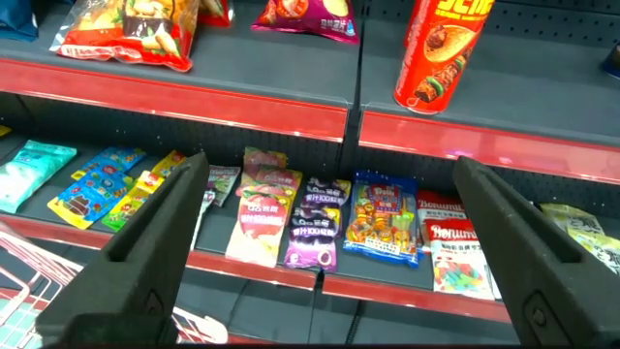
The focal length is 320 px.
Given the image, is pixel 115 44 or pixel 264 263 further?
pixel 264 263

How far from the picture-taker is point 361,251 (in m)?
0.676

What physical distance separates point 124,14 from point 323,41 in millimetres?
266

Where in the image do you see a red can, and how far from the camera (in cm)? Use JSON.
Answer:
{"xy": [433, 53], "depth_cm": 32.2}

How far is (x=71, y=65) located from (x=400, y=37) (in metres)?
0.465

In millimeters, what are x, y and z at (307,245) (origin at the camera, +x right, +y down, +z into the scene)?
(-7, 138, 681)

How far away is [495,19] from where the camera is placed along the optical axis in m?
0.538

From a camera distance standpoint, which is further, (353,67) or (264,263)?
(264,263)

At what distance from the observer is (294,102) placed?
36.1cm

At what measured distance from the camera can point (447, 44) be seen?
0.312m

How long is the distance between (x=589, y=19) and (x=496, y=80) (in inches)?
10.95

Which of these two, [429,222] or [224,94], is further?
[429,222]

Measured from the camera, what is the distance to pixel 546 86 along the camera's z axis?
416mm

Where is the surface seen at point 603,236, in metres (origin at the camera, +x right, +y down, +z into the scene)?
(0.708, 0.130, 0.764)

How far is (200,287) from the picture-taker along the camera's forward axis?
3.193 ft

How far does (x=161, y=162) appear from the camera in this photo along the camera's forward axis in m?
0.801

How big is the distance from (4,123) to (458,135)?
1.124 metres

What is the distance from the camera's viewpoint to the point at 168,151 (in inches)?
33.68
